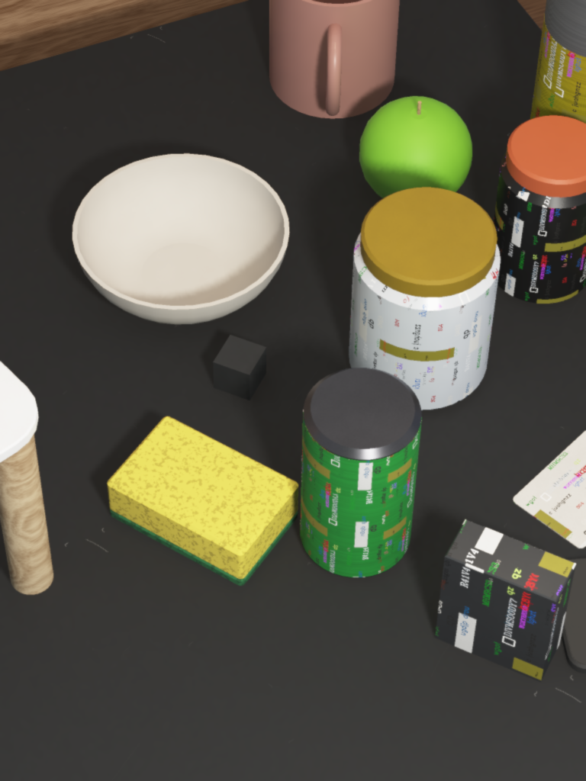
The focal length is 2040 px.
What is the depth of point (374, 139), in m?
1.36
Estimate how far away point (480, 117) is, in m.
1.46
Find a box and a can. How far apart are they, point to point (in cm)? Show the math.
Box: at (503, 599), depth: about 111.8 cm
Can: at (359, 471), depth: about 112.0 cm
Difference in the image plane: about 10.6 cm
Depth difference = 112.0 - 111.8 = 0.2 cm
Straight-line distance = sqrt(difference in the image plane^2 + depth difference^2) = sqrt(10.6^2 + 0.2^2) = 10.6 cm
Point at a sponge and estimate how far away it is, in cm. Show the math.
Pixel: (204, 499)
Opposite edges: (128, 458), (279, 540)
Size in the image = sqrt((279 - 128)^2 + (540 - 458)^2) = 172 px
Actual size: about 10.2 cm
Depth = focal length * actual size / size in the image = 2040 * 10.2 / 172 = 121.0 cm
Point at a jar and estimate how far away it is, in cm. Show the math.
Pixel: (542, 210)
Opposite edges: (539, 117), (539, 303)
Size in the image = 303 - 117 = 186 px
Actual size: about 12.4 cm
Depth = focal length * actual size / size in the image = 2040 * 12.4 / 186 = 136.0 cm
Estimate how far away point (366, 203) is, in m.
1.40
